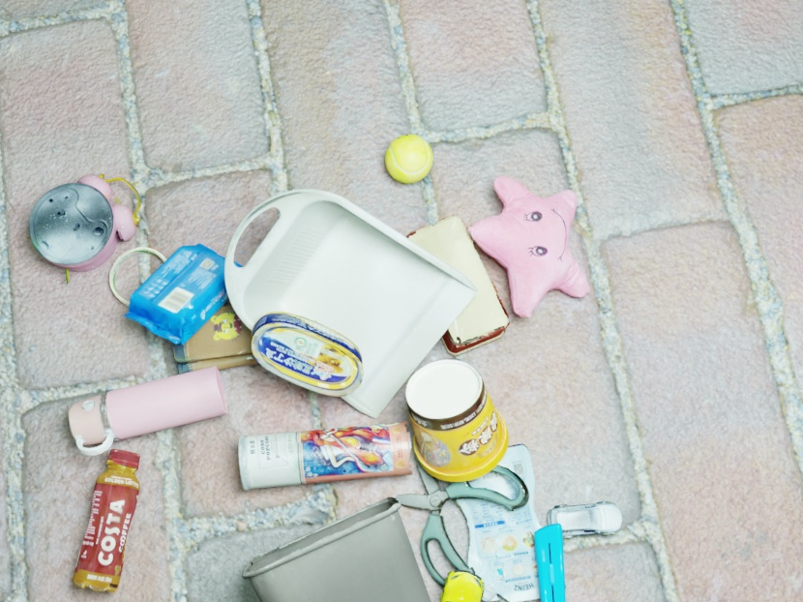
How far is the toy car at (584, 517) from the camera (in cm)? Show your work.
Opposite edges: (547, 521), (622, 517)
True span parallel to the image plane: about 9.4 cm
Apparent span = sqrt((622 - 547)^2 + (521 - 517)^2) = 75 px
Focal length: about 890 px
Depth = focal length * true span / apparent span = 890 * 9.4 / 75 = 111.5 cm
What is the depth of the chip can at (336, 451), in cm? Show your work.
Opposite edges: (238, 463), (411, 447)
True span parallel to the image plane: about 22.0 cm
Apparent span = sqrt((411 - 238)^2 + (463 - 447)^2) = 174 px
Depth = focal length * true span / apparent span = 890 * 22.0 / 174 = 112.5 cm
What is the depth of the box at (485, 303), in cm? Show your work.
Opposite edges: (434, 223), (483, 344)
True span parallel to the image plane: about 17.0 cm
Apparent span = sqrt((483 - 434)^2 + (344 - 223)^2) = 131 px
Depth = focal length * true span / apparent span = 890 * 17.0 / 131 = 115.5 cm
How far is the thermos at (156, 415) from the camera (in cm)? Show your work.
Opposite edges: (70, 433), (222, 384)
True span parallel to the image plane: about 20.5 cm
Apparent span = sqrt((222 - 70)^2 + (433 - 384)^2) = 160 px
Depth = focal length * true span / apparent span = 890 * 20.5 / 160 = 114.0 cm
